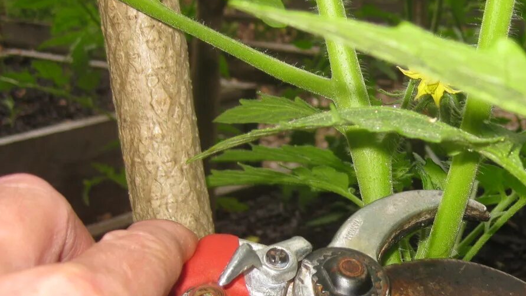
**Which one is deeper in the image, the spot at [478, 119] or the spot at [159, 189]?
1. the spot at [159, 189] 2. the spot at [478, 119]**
1

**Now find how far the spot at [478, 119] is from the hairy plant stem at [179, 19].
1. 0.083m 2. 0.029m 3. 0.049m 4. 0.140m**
4

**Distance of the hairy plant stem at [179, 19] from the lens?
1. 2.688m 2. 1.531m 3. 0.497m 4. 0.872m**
3

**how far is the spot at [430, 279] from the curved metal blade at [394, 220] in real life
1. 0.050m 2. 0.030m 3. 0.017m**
2

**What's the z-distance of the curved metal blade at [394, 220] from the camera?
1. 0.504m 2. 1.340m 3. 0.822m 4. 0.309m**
1

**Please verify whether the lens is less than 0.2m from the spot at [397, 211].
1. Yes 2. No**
2

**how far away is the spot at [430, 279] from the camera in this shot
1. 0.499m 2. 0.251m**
1

